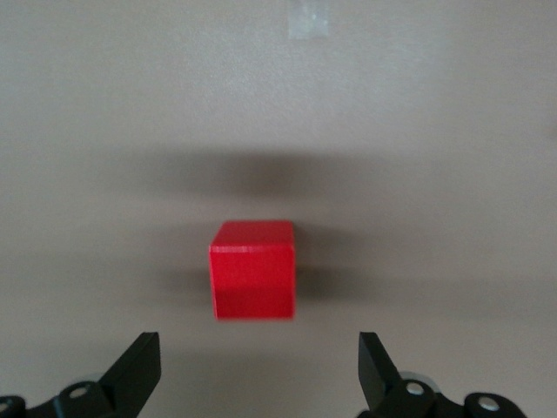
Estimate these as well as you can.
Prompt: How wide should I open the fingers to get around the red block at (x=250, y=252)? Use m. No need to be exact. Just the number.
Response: 0.05

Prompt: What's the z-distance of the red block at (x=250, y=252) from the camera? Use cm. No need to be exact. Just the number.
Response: 20

